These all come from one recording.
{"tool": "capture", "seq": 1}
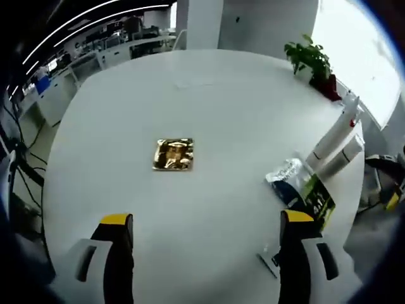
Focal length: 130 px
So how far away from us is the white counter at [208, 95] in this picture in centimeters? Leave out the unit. 33.6
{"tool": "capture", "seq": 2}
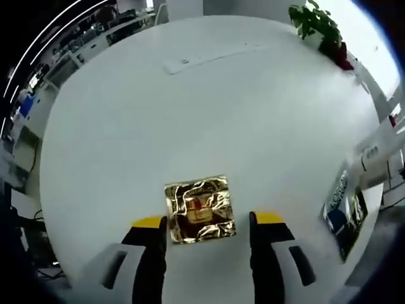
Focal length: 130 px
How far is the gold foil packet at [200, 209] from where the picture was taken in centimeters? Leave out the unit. 12.3
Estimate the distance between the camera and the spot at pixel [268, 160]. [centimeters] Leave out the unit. 14.2
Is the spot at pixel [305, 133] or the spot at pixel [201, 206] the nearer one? spot at pixel [201, 206]
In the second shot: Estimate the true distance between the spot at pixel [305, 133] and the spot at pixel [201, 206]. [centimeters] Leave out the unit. 17.5
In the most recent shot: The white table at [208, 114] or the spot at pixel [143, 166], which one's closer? spot at pixel [143, 166]
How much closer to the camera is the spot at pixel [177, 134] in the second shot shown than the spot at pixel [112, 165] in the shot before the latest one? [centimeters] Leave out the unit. 3.7
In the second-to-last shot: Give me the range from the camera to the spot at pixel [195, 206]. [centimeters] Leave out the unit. 17.0
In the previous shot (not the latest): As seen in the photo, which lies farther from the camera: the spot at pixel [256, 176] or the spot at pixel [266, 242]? spot at pixel [256, 176]
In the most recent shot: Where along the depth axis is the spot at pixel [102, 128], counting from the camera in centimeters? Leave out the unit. 16.7
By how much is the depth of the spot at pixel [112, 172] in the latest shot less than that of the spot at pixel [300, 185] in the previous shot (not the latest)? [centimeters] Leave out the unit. 5.2
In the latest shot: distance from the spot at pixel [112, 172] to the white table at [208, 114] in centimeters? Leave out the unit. 14.7
